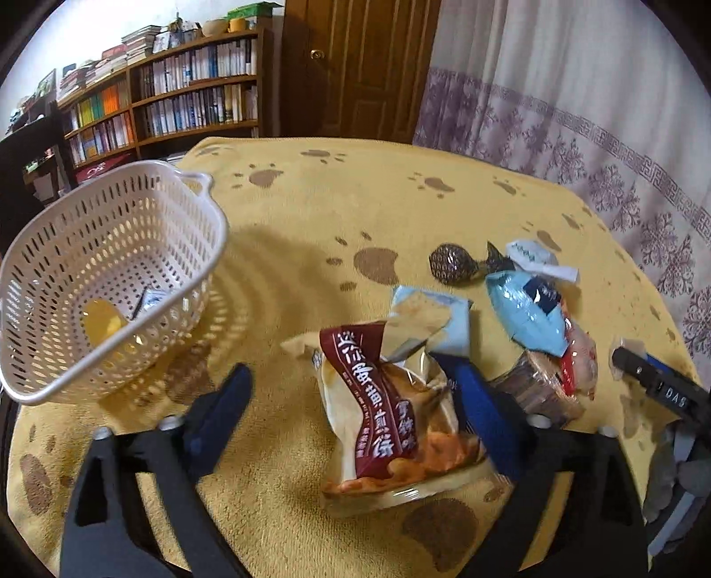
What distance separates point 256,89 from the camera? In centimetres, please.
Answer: 101.4 centimetres
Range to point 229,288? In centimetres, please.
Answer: 17.9 centimetres
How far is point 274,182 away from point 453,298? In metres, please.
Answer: 0.222 metres
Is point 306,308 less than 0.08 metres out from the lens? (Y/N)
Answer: N
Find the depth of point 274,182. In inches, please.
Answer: 10.9 inches
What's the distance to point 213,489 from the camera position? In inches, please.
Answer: 3.7 inches
